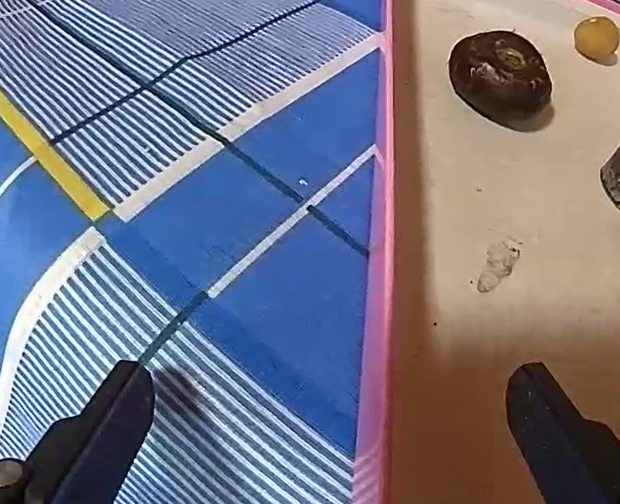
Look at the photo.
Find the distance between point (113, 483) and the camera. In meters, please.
0.09 m from the camera.

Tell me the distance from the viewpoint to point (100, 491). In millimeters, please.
I'd say 80 mm.

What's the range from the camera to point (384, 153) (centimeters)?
Point (384, 153) sits about 14 cm away.

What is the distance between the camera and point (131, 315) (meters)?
Looks like 0.13 m.

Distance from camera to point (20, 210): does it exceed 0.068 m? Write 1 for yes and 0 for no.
1

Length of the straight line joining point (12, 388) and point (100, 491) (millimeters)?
Straight line: 81 mm.

